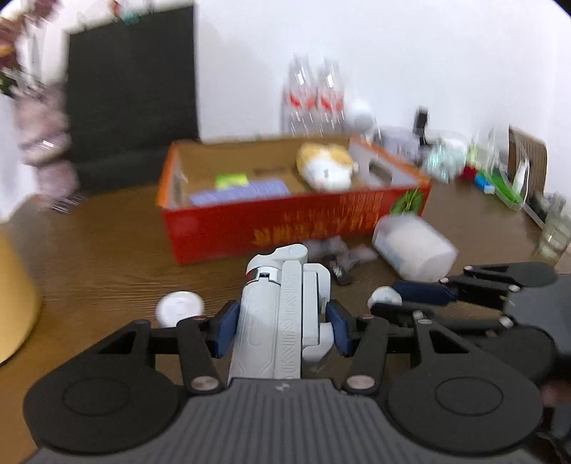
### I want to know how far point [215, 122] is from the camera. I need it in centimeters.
~51.3cm

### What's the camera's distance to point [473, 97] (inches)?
~23.6in

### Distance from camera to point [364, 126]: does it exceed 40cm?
yes

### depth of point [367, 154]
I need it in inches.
~17.1in

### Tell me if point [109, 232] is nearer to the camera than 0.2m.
no

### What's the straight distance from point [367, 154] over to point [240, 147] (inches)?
~8.6in

